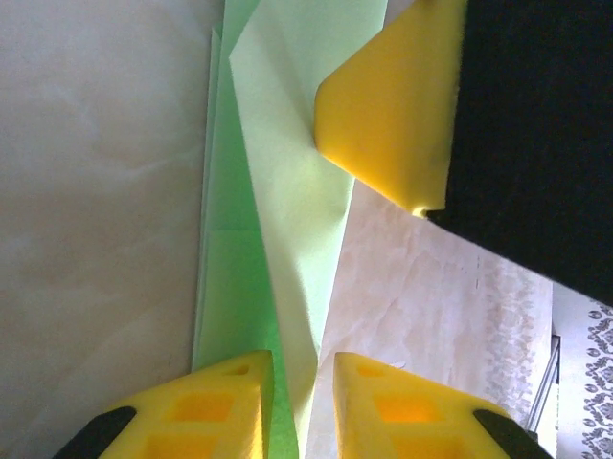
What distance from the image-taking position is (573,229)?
0.049 meters

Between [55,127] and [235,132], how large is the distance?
38 mm

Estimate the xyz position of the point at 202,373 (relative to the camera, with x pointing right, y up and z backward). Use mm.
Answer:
(-20, -29, -77)

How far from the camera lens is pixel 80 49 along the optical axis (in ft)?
0.216

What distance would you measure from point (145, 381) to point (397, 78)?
0.248ft

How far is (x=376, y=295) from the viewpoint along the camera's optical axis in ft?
0.484

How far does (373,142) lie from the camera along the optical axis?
0.067 meters

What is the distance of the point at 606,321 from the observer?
0.533m

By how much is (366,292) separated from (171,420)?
3.60 inches

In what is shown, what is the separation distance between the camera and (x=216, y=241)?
89 millimetres

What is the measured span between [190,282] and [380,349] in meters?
0.096

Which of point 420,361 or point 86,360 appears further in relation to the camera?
point 420,361

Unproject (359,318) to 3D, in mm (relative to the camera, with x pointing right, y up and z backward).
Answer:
(22, -32, -139)

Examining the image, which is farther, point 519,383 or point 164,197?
point 519,383

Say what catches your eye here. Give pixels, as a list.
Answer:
- folded light green paper sheet (287, 221)

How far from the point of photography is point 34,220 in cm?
6.2

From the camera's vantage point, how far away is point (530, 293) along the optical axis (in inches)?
15.07
